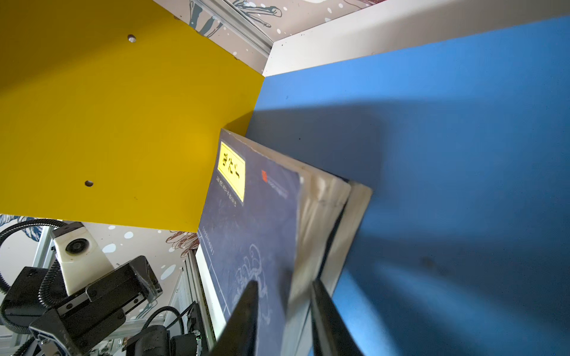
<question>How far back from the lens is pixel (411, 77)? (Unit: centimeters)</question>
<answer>10.4 centimeters</answer>
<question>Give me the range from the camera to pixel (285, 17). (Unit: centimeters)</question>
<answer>50.1 centimeters</answer>
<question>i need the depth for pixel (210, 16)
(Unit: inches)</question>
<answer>22.3 inches</answer>
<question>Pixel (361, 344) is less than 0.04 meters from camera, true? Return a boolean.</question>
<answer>False</answer>
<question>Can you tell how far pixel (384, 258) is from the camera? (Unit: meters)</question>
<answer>0.094 meters</answer>
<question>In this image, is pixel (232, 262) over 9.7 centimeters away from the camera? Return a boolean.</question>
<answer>True</answer>
